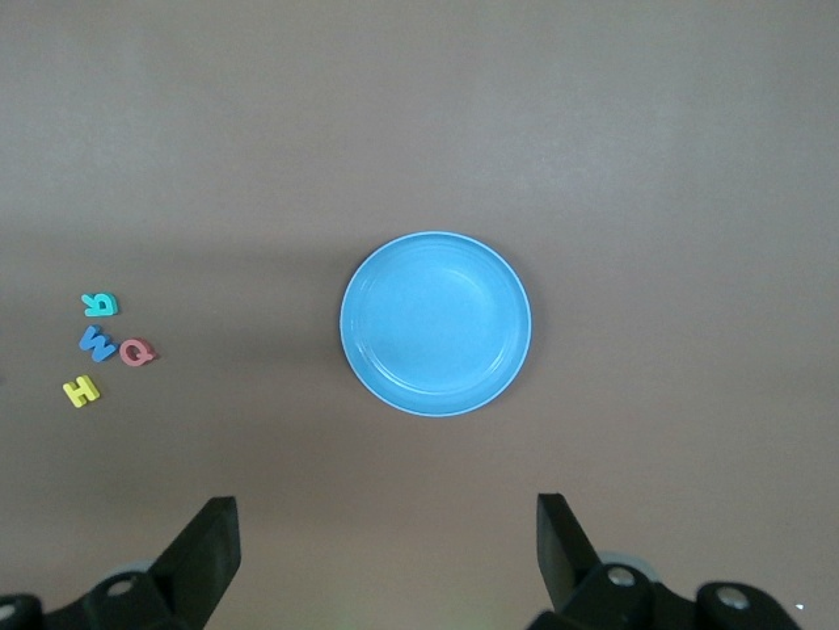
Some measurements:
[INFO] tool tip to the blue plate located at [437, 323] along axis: 38.3 cm
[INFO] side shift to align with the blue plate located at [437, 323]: 3.0 cm to the right
